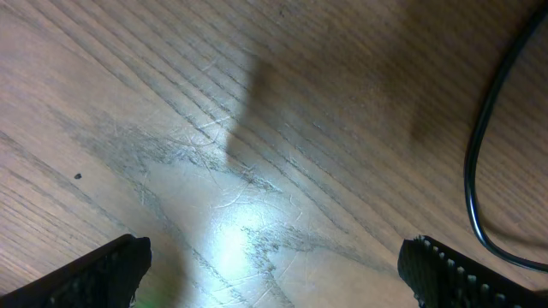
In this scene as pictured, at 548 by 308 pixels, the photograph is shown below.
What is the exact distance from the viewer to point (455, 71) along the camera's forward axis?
4.64 inches

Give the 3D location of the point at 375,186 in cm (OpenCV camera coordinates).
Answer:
(5.0, 1.6, 13.8)

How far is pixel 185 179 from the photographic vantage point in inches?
5.87

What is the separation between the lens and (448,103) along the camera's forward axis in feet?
0.401

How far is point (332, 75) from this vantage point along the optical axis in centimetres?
12.4

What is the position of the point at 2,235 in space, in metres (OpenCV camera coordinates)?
(-0.176, 0.052, 0.178)

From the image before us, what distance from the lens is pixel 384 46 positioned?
118 millimetres

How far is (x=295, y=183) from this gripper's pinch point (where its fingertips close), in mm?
52

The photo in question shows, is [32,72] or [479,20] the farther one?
[32,72]

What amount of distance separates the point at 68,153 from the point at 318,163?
13.7cm

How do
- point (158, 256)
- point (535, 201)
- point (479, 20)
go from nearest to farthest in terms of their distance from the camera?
1. point (479, 20)
2. point (535, 201)
3. point (158, 256)

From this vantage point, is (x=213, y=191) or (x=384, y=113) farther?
(x=213, y=191)

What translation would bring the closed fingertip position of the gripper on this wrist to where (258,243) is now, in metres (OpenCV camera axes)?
(-0.009, 0.016, 0.062)

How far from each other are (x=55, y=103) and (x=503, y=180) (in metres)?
0.227

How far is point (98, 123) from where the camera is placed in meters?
0.145

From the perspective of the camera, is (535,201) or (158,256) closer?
(535,201)

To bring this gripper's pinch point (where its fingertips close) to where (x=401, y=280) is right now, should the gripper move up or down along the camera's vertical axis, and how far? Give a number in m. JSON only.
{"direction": "down", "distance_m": 0.036}

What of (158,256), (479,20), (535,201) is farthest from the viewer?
(158,256)

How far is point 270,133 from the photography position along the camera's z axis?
136 mm

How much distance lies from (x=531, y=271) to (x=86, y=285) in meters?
0.197

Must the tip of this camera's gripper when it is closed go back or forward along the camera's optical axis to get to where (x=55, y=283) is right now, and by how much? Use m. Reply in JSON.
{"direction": "back", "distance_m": 0.035}

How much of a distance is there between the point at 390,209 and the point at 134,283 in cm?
11.8

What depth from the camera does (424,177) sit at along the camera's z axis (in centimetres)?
13.4

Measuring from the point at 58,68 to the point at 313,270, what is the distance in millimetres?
172

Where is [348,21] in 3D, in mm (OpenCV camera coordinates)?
(31, -56, 117)

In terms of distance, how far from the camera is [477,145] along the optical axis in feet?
0.411

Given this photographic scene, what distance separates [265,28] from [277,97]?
0.100 ft
